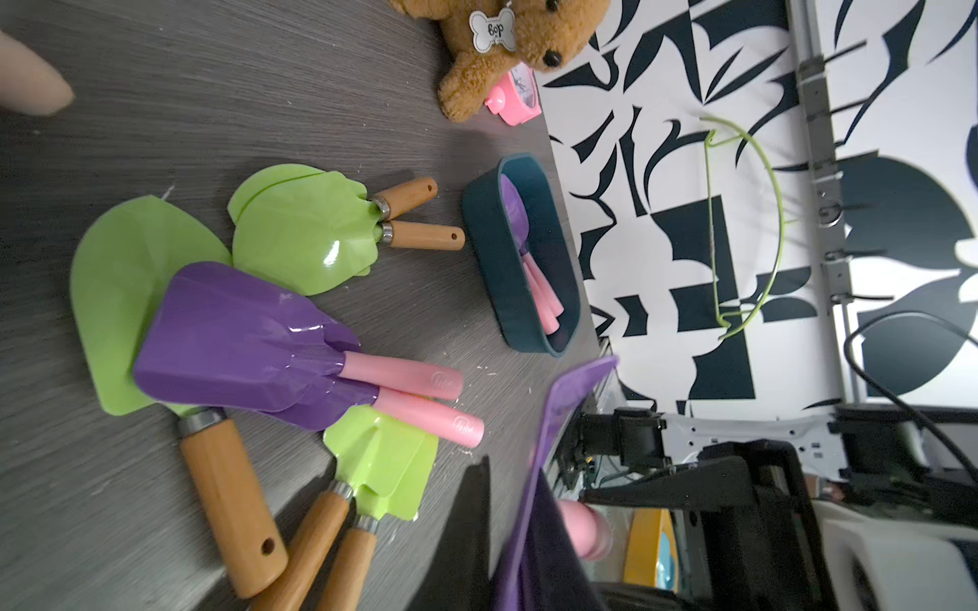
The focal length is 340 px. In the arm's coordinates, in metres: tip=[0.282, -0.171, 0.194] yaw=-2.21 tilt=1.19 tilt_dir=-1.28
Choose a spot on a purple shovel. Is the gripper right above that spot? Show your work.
Purple shovel: at (242, 346)
Spot straight below the gripper: (247, 464)
Offset right in the image ≈ -0.016 m
Offset up in the image ≈ 0.054 m
Image right, in the arm's axes = (cos(yaw), sin(yaw)) = (cos(-2.21), sin(-2.21)) = (-0.597, -0.803)
Image up, in the arm's axes = (-sin(yaw), cos(yaw)) = (0.803, -0.597)
Move = offset right × image right + offset up × image up = -0.016 × (-0.597, -0.803) + 0.054 × (0.803, -0.597) = (0.053, -0.019) m
New position = tip + move = (0.282, -0.171) + (0.053, -0.019) = (0.335, -0.190) m
Distance to move = √(0.053² + (-0.019)²) = 0.056 m
Lined up (within 0.02 m)? 0.056 ≥ 0.02, so no
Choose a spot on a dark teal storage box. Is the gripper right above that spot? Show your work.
Dark teal storage box: at (487, 223)
Spot straight below the gripper: (247, 464)
Offset right in the image ≈ 0.181 m
Offset up in the image ≈ 0.222 m
Image right, in the arm's axes = (cos(yaw), sin(yaw)) = (cos(-2.21), sin(-2.21)) = (-0.597, -0.803)
Image up, in the arm's axes = (-sin(yaw), cos(yaw)) = (0.803, -0.597)
Move = offset right × image right + offset up × image up = 0.181 × (-0.597, -0.803) + 0.222 × (0.803, -0.597) = (0.070, -0.278) m
New position = tip + move = (0.282, -0.171) + (0.070, -0.278) = (0.352, -0.449) m
Distance to move = √(0.070² + (-0.278)²) = 0.287 m
Lined up (within 0.02 m)? 0.287 ≥ 0.02, so no
